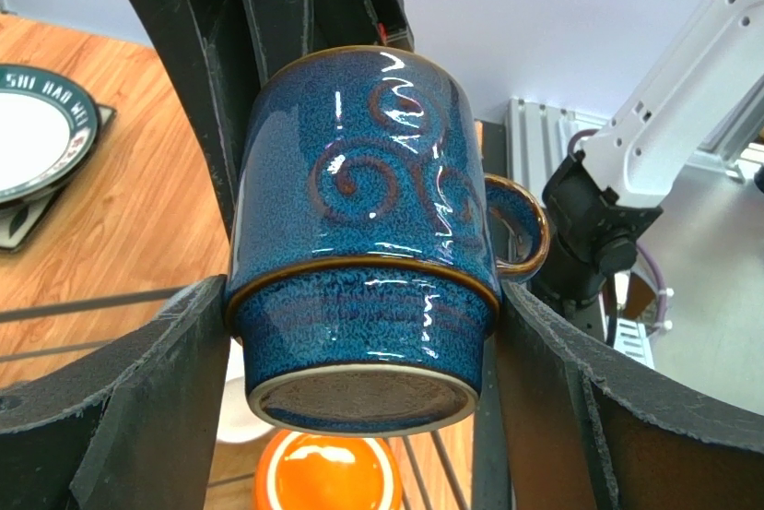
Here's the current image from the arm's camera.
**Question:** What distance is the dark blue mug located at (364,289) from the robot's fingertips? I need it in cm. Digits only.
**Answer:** 3.4

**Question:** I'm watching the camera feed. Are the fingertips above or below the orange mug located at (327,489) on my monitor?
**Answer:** above

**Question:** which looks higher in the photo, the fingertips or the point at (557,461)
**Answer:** the fingertips

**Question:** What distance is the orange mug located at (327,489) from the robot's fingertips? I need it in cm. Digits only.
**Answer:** 21.8

